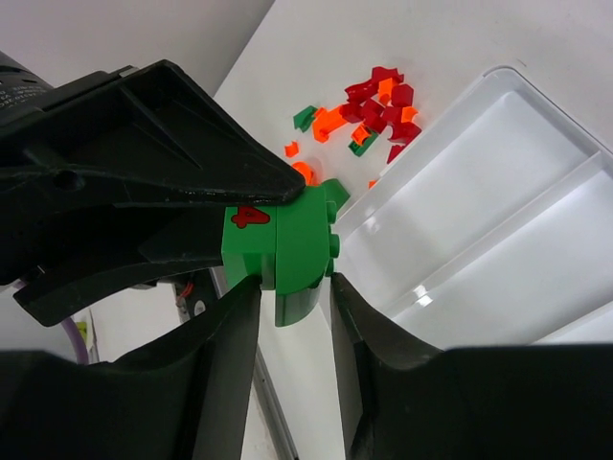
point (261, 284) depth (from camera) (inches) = 5.7
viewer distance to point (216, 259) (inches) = 6.6
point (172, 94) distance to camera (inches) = 6.4
